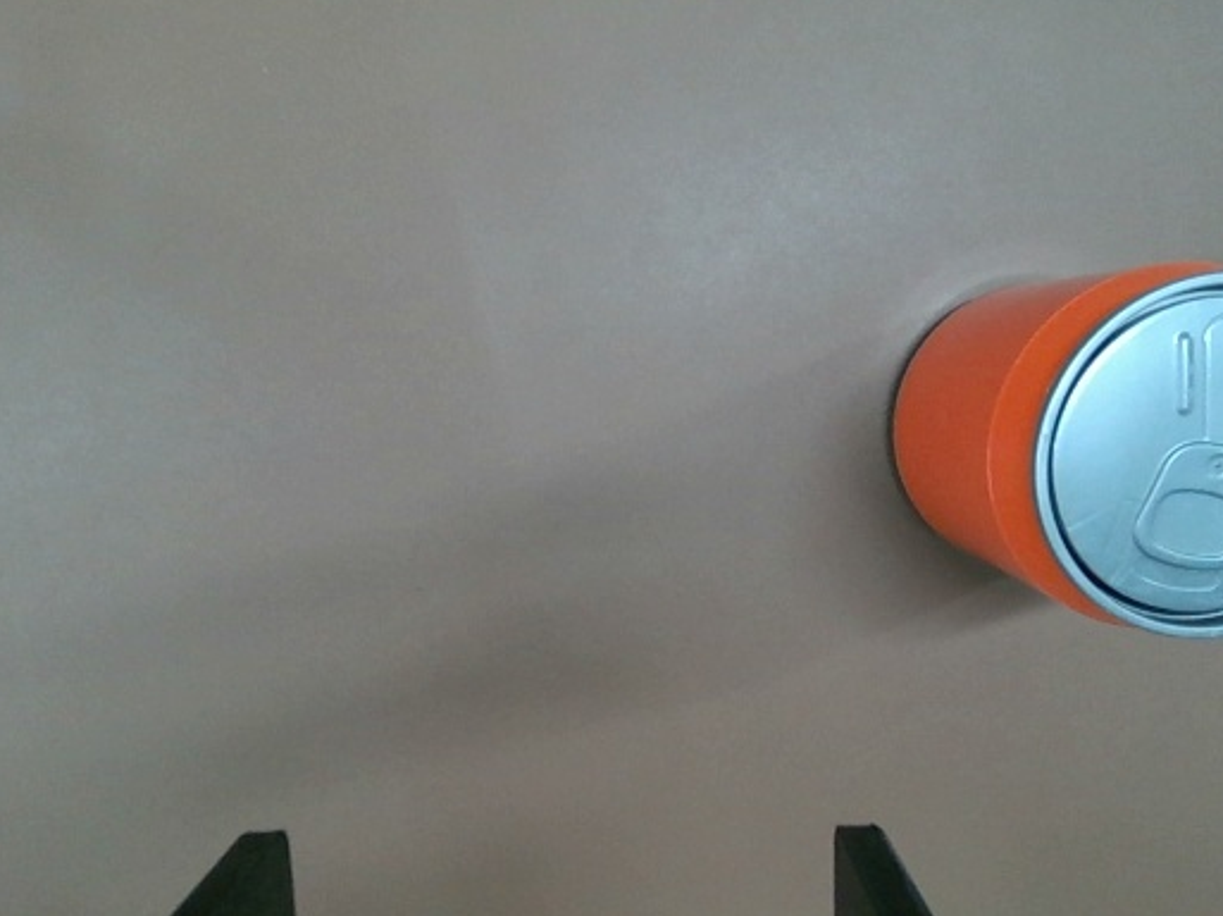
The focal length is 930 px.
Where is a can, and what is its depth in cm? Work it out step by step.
Location: (1152, 440)
Edges: (1138, 268), (1138, 626)
Apparent size = 626 − 268 = 358 px
Actual size ≈ 16.5 cm
Depth = focal length × actual size ÷ apparent size = 930 × 16.5 ÷ 358 = 42.9 cm
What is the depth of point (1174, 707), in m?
0.641
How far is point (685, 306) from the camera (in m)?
0.599
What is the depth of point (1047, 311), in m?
0.451
